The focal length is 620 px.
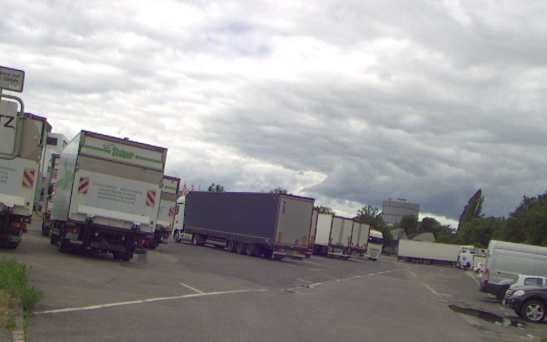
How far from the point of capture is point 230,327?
906 cm

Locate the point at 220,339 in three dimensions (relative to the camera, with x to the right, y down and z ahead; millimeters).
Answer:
(-693, 2106, 7898)

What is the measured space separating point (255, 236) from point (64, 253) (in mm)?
20370

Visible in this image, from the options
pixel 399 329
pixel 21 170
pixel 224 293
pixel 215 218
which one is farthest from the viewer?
pixel 215 218

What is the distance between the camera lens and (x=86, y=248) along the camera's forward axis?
20087 mm

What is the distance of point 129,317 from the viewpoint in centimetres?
871

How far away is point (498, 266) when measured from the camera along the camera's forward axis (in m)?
27.8

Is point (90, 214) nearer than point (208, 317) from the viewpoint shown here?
No

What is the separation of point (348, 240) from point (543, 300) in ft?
131

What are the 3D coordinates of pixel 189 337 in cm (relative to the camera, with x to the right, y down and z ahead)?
(-107, 204, 773)

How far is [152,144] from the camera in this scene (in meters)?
18.9

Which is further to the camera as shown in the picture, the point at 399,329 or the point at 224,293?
the point at 224,293

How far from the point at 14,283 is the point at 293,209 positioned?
98.0ft

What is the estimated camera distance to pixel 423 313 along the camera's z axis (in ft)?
58.2

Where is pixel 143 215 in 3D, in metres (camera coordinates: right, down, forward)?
(-3.93, 1.31, 18.64)

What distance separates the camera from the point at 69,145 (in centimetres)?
2108

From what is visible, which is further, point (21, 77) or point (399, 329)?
point (399, 329)

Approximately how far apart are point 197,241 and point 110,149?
28.9 m

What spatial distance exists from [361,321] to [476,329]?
4.29 meters

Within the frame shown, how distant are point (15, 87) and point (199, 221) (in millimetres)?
37309

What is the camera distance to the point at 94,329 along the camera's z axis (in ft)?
24.5

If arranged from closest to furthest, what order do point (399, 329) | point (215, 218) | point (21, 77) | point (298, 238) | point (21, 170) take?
1. point (21, 77)
2. point (399, 329)
3. point (21, 170)
4. point (298, 238)
5. point (215, 218)

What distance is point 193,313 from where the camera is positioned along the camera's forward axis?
9.87m
